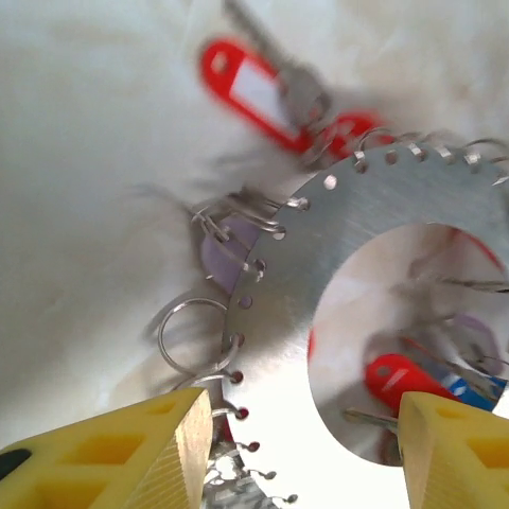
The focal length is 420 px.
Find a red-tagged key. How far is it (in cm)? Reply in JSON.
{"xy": [392, 375], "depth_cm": 17.4}
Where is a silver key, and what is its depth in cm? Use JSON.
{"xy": [305, 100], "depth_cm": 15.7}
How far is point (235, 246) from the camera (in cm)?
13.9
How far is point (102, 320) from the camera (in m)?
0.113
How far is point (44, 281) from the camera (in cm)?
10.5
